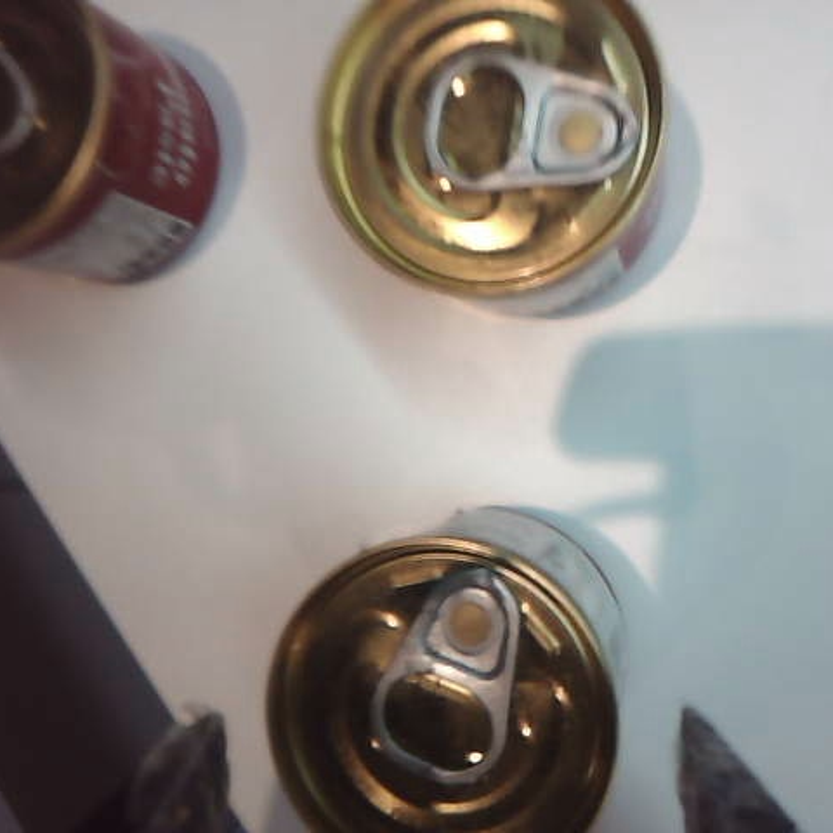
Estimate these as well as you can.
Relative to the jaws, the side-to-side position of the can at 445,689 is 0.004 m left.
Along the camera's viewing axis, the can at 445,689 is 0.121 m out.
